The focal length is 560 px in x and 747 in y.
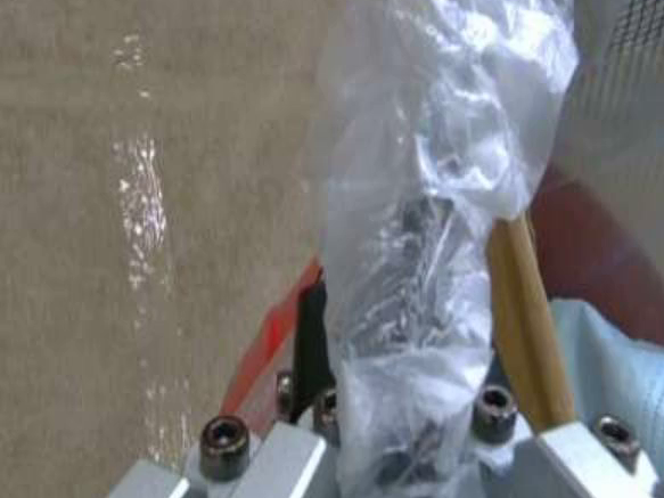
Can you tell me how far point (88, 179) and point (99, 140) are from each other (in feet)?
0.115

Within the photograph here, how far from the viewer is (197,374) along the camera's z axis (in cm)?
49.6

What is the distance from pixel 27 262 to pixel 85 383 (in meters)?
0.092

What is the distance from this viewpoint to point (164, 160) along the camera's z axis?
552 mm

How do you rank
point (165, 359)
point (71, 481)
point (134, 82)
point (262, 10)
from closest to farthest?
point (71, 481), point (165, 359), point (134, 82), point (262, 10)

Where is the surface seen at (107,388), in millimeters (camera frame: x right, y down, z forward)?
(-186, 86, 455)

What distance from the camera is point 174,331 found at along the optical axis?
1.638ft

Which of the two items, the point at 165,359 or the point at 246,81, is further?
the point at 246,81

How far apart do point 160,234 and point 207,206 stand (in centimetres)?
5.5

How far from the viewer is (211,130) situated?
23.25 inches

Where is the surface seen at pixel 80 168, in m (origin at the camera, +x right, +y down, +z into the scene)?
(-0.232, -0.056, 0.510)

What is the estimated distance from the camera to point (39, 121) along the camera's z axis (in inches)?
20.04

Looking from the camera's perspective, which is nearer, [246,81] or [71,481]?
[71,481]

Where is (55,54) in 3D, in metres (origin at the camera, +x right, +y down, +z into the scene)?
(-0.270, -0.142, 0.542)

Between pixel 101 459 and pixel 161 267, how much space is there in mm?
139

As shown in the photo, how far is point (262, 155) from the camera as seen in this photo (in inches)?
24.13

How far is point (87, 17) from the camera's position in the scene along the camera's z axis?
574 mm

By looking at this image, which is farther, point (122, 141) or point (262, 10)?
point (262, 10)

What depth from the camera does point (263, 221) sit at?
585 mm

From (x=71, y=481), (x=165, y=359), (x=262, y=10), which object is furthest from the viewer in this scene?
(x=262, y=10)

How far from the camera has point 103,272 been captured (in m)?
0.486

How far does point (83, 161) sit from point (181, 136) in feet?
0.323

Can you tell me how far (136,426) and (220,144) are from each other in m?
0.240
